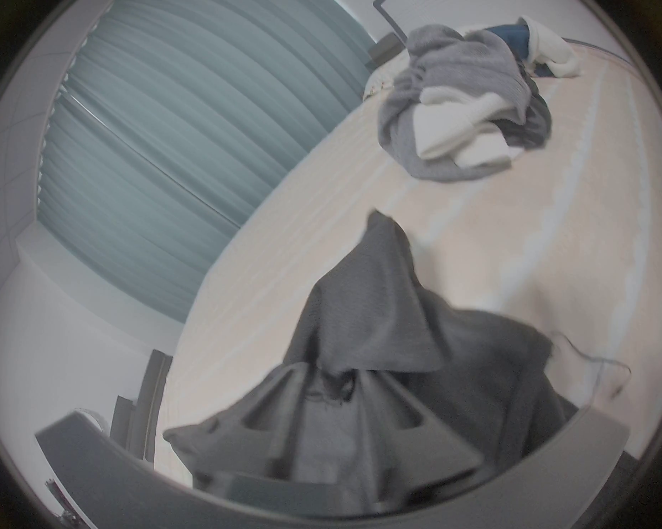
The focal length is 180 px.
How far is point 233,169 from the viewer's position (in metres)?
1.139

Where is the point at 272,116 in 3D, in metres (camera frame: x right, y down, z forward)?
(-0.384, -0.976, 0.989)

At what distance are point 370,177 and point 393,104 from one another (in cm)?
11.5

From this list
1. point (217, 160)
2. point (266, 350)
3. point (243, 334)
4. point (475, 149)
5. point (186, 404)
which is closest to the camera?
point (475, 149)

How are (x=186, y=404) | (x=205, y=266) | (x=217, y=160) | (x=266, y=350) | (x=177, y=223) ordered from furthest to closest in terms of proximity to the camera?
1. (x=205, y=266)
2. (x=177, y=223)
3. (x=217, y=160)
4. (x=186, y=404)
5. (x=266, y=350)

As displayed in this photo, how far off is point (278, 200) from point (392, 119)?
22.53 inches

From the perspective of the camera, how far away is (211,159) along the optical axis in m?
1.049

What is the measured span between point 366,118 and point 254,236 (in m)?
0.573

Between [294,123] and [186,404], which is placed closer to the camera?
[186,404]

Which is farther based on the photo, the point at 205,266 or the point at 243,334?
the point at 205,266

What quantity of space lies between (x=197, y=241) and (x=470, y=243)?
1805 mm

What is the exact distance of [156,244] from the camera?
128.2 centimetres

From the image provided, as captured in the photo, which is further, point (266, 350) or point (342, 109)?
point (342, 109)

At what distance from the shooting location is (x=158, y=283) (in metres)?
1.516

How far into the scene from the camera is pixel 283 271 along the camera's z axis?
308mm

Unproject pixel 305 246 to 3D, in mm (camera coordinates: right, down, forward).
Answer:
(-42, -29, 300)

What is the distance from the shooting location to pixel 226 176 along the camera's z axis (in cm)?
115.2

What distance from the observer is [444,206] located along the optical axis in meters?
0.155

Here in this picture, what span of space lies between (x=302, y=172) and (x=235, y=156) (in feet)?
2.531

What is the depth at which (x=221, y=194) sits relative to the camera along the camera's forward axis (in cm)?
121.8

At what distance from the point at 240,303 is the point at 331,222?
0.263m

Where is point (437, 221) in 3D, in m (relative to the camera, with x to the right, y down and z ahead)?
(0.097, -0.039, 0.152)

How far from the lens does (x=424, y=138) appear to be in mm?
144
